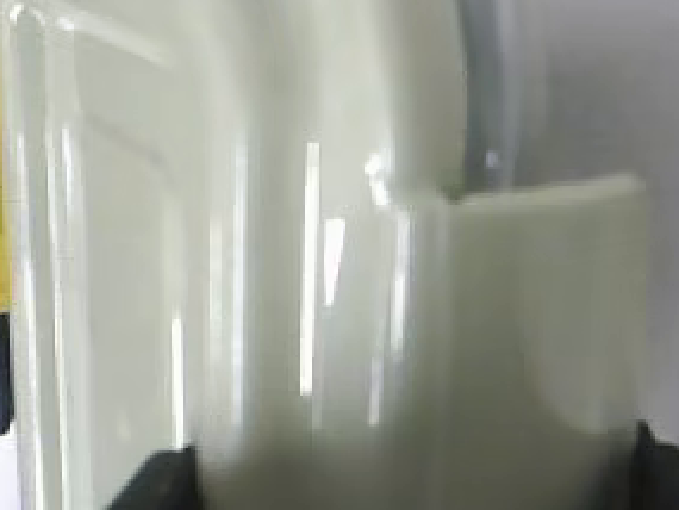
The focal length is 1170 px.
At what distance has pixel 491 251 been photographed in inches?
3.43

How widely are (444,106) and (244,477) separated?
0.039m

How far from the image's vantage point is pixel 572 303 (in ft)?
0.297

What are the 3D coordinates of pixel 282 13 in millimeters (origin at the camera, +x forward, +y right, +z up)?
(98, -5, 20)

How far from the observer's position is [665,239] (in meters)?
0.143

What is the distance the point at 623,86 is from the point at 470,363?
6.8 cm

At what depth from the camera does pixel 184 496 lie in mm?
105

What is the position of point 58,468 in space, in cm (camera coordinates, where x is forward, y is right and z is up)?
(15.8, -3.7, -2.8)

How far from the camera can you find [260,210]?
0.330ft

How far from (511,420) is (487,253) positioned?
0.047ft

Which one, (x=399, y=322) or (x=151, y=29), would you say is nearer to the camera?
(x=399, y=322)

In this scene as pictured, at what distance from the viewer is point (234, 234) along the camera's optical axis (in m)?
0.103

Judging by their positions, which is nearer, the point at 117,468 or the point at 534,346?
the point at 534,346

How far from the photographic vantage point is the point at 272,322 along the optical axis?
101 millimetres

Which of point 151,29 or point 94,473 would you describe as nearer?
point 151,29

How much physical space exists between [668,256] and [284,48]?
66mm

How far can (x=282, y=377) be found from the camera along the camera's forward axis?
101 millimetres
